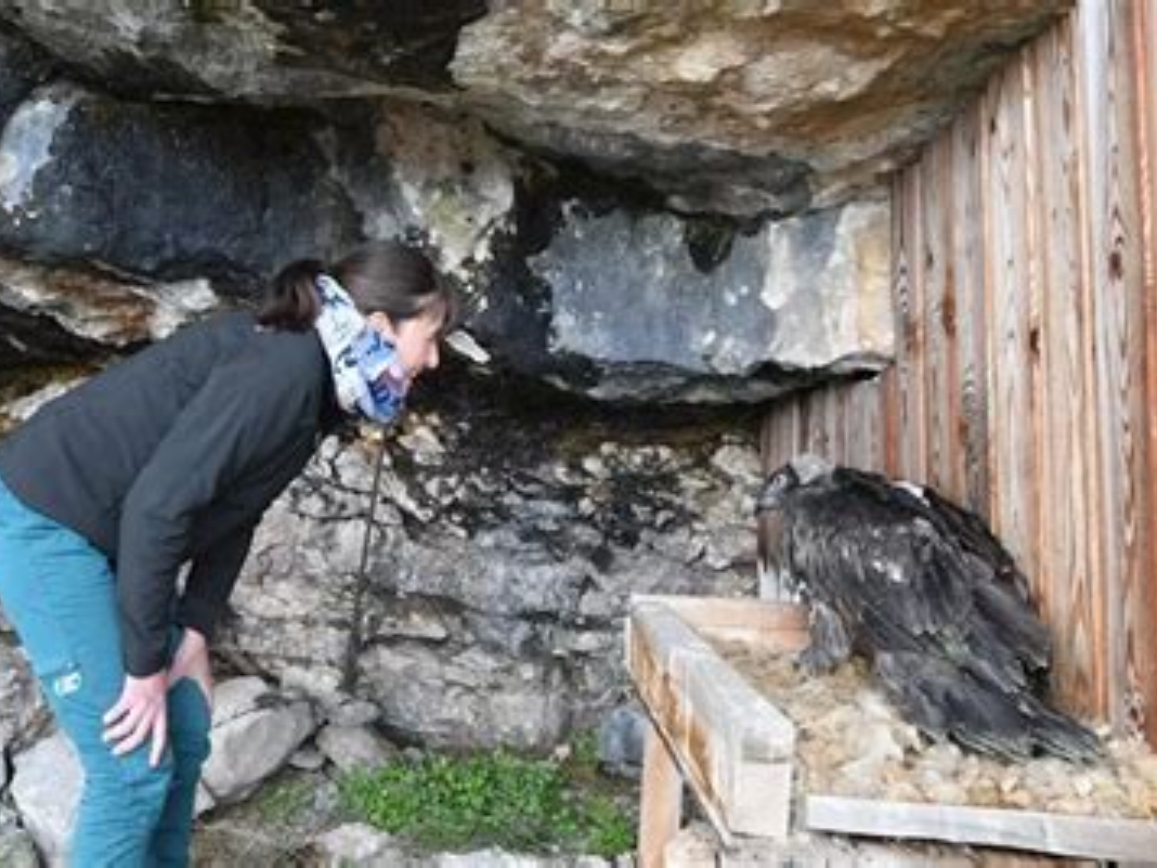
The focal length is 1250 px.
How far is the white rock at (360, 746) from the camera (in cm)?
436.3
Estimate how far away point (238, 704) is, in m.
4.303
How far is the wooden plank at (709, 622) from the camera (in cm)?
274.6
